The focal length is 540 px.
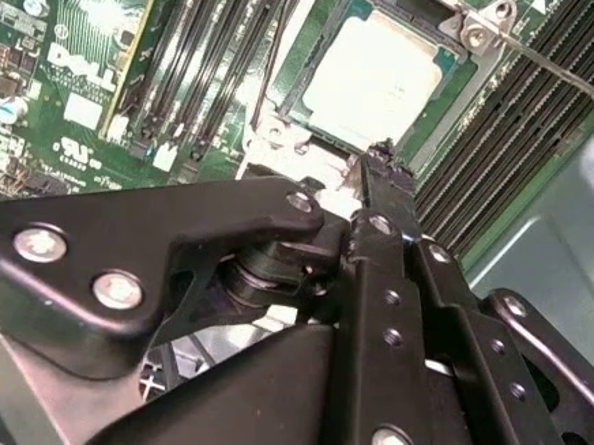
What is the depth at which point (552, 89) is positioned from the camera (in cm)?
20.3

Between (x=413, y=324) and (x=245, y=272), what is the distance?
0.037m

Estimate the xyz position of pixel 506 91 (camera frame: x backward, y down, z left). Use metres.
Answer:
(-0.204, -0.051, -0.082)

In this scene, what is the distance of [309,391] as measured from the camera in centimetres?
7.5

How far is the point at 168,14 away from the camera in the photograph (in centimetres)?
19.2

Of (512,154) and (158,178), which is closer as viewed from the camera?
(512,154)

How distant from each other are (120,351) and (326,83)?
0.153 meters

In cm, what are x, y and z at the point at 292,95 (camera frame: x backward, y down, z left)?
(-20.9, -4.9, 0.2)

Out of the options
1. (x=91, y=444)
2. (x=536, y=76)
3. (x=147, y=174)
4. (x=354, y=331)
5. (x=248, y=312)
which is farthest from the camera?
(x=147, y=174)

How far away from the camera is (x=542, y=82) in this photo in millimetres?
200

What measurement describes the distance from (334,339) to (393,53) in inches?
5.39

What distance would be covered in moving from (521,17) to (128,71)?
0.458ft

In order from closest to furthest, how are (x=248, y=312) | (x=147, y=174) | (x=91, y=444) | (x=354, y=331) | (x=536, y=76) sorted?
(x=91, y=444), (x=354, y=331), (x=248, y=312), (x=536, y=76), (x=147, y=174)

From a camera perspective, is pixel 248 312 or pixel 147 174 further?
pixel 147 174

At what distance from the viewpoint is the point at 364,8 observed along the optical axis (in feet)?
0.616

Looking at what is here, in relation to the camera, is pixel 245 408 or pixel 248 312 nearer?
pixel 245 408

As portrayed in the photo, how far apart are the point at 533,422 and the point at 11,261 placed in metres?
0.075

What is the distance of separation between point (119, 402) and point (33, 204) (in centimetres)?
3.0

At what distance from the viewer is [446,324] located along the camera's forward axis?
102 mm

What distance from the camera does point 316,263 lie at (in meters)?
0.114

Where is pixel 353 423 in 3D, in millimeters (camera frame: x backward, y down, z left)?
(-64, 24, -7)

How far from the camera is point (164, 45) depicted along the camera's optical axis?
20.2cm

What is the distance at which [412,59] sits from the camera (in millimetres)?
194
